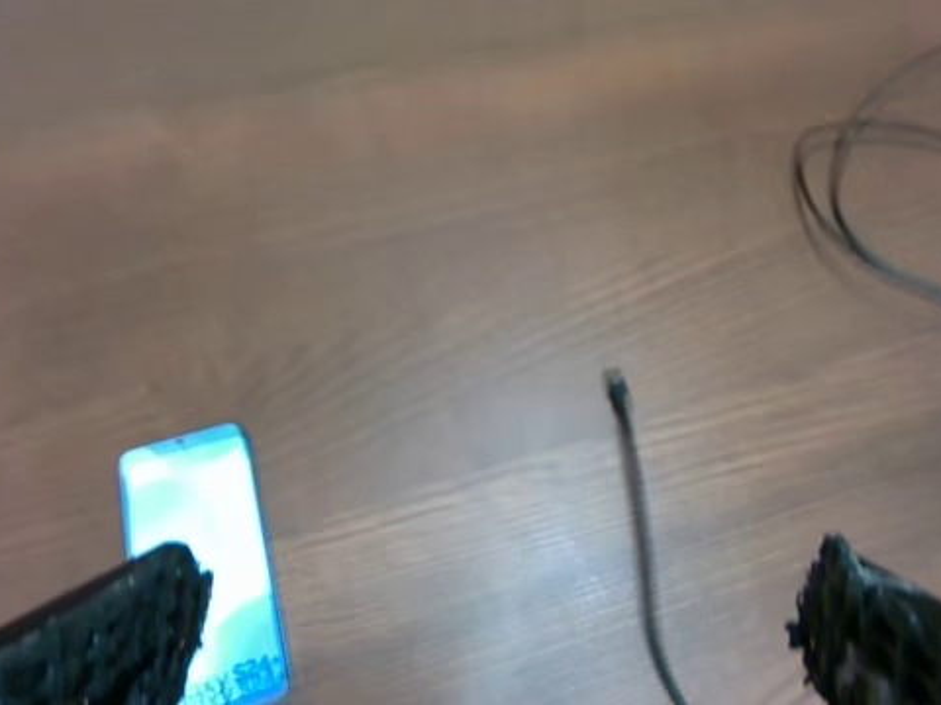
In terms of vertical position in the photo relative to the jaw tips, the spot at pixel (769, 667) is further down.
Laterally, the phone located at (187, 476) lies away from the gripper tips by 7.7 inches left.
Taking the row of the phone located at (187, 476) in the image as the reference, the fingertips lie below it.
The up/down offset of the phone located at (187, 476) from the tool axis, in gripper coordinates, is 6.4 inches down.
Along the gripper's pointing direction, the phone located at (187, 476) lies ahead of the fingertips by 9.4 inches.
